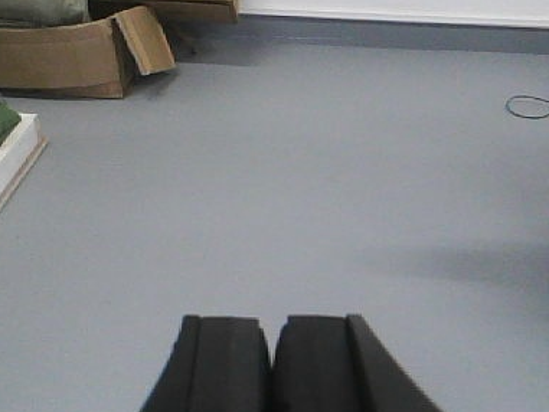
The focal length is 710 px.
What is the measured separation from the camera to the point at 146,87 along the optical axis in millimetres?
2408

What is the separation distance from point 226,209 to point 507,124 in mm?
981

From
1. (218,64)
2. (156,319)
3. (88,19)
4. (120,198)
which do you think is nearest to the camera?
(156,319)

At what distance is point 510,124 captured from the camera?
2.223m

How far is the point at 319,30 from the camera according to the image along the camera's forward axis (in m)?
2.718

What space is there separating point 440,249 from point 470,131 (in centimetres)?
63.1

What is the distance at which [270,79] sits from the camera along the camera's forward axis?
97.18 inches

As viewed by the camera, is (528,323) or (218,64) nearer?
(528,323)

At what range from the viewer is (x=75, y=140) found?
208.3 centimetres

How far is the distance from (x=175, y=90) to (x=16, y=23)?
0.531 m

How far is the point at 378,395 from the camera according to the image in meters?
0.105

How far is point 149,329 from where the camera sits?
4.718 feet

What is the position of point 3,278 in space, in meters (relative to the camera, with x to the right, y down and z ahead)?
(-0.588, 0.158, 1.559)

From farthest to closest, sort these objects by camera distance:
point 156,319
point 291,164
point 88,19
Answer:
point 88,19 > point 291,164 > point 156,319

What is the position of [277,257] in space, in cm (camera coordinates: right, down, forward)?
(0.6, 11.8, 164.2)

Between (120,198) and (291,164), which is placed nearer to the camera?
(120,198)

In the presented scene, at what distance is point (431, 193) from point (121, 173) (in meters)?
0.831

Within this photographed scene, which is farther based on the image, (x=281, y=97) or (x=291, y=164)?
(x=281, y=97)

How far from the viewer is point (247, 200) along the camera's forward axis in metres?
1.832

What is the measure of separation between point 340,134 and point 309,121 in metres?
0.124

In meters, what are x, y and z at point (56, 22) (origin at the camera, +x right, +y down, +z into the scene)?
(-0.658, -0.556, 2.141)

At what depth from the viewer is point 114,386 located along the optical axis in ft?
4.308

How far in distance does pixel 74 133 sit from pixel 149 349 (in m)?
0.955
